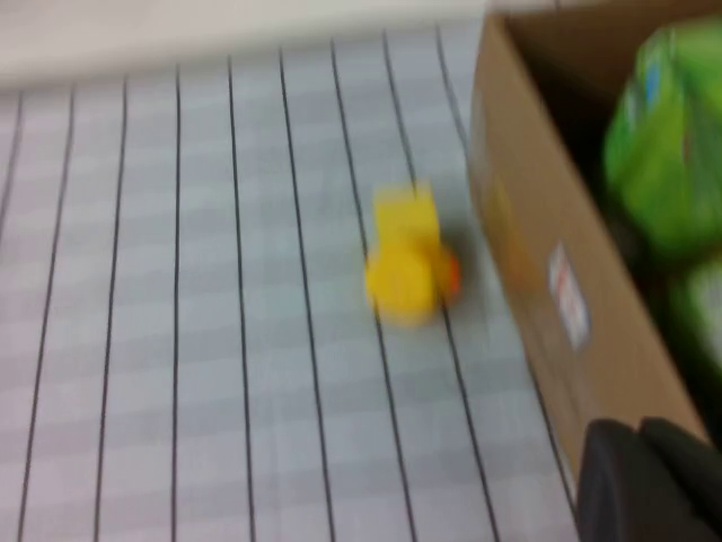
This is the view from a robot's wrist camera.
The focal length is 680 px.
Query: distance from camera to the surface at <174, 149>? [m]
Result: 0.474
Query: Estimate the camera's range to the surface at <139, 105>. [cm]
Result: 50.4
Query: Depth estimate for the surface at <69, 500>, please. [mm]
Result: 357
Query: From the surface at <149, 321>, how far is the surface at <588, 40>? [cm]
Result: 28.7
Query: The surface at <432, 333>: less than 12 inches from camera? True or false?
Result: False.
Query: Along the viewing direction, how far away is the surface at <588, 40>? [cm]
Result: 35.4
